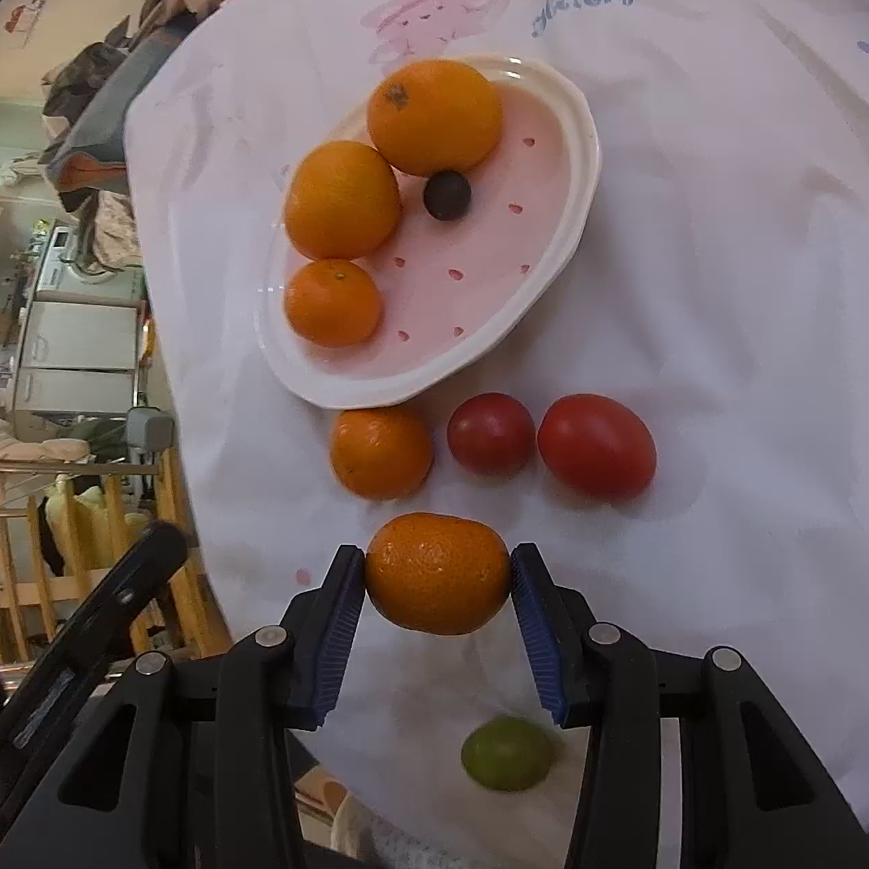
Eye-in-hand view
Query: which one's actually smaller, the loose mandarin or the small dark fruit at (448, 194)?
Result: small dark fruit
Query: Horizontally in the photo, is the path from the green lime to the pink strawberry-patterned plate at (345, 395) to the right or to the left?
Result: left
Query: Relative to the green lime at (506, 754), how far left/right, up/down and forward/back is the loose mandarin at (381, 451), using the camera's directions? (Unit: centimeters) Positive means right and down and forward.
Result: (-4.4, -10.3, +4.1)
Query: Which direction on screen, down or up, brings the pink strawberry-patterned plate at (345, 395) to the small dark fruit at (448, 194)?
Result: up
